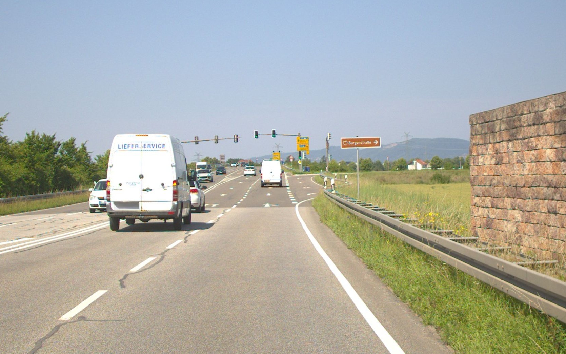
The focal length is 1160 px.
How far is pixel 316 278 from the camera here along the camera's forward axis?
1690cm

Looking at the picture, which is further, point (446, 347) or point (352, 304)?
point (352, 304)

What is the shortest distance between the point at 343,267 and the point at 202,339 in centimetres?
843

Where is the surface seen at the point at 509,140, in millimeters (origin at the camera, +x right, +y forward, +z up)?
(3155, 16225, 500)

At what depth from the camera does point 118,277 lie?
55.7ft

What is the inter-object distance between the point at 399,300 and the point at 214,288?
272 centimetres

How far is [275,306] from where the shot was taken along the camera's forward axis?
1332 centimetres

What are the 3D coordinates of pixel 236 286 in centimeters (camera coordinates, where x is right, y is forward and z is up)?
(-64, 1582, -148)

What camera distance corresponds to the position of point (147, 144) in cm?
3043

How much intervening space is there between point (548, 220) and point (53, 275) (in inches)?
295

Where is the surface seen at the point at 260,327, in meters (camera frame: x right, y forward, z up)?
(-0.22, 11.58, -1.49)

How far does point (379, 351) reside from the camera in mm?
9934

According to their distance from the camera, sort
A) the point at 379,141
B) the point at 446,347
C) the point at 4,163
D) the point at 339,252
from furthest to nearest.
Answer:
the point at 4,163 → the point at 379,141 → the point at 339,252 → the point at 446,347

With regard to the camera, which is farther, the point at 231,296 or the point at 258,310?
the point at 231,296

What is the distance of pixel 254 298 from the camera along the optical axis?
1431 centimetres

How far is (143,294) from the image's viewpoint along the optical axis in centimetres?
1483

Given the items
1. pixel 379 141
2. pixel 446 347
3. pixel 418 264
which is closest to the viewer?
pixel 446 347

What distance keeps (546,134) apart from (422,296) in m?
2.65

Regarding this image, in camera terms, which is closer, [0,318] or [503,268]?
[503,268]

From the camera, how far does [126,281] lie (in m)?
16.4

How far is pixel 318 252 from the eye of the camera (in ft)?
73.6

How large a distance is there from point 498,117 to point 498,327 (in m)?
7.24

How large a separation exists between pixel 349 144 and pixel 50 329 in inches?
1275
